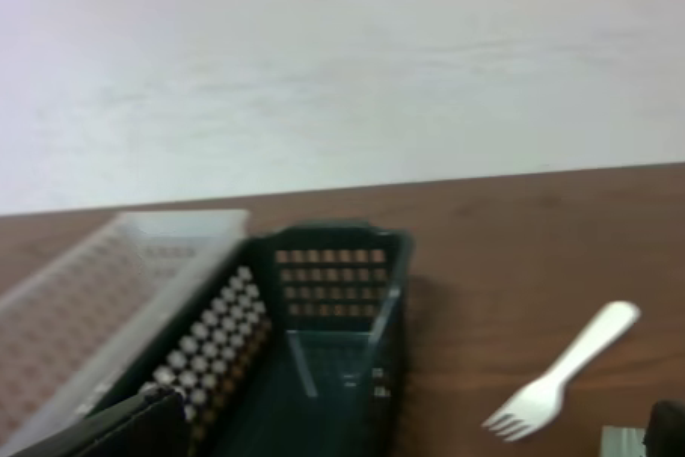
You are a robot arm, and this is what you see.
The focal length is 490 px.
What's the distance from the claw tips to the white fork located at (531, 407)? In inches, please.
8.9
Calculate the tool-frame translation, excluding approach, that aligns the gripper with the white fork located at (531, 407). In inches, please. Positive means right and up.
2.9, -5.5
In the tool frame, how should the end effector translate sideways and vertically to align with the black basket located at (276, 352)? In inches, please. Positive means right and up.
-4.1, -5.9
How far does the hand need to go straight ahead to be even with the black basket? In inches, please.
9.1
